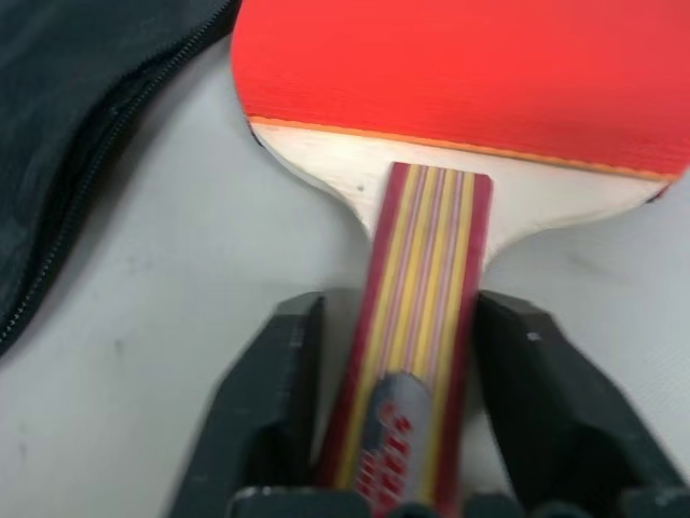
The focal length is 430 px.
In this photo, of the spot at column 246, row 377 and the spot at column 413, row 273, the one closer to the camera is the spot at column 246, row 377.
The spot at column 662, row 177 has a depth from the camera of 0.101 meters.
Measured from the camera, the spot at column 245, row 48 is 0.125 meters away.
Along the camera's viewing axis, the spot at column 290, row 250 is 0.116 meters out.
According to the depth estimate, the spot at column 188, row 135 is 0.131 meters from the camera.
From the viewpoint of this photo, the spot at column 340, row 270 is 0.115 meters away.
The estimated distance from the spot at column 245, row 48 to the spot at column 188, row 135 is 0.031 meters.
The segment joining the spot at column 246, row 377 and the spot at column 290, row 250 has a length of 0.055 meters.
